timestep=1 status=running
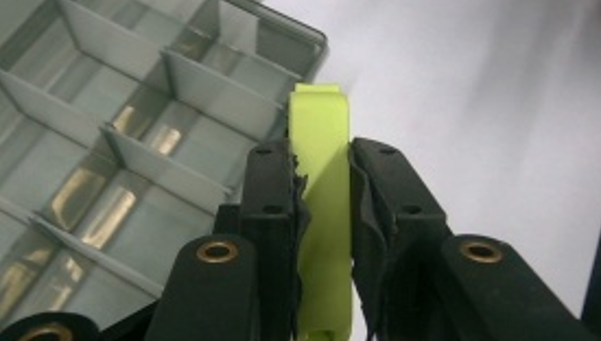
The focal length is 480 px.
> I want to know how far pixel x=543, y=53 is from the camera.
315 mm
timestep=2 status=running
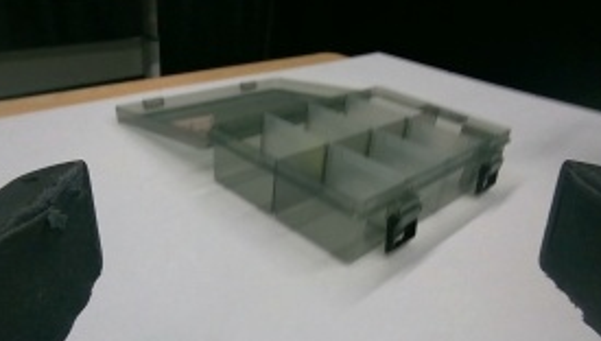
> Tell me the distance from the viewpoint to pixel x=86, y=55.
1843 mm
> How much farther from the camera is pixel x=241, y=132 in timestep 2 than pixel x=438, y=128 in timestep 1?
63 mm
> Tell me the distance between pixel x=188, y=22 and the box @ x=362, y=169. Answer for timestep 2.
2353 mm
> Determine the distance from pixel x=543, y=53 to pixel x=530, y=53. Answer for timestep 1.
9 mm
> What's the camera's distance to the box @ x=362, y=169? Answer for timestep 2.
300 mm
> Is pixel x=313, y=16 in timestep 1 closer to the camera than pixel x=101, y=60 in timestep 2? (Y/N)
Y
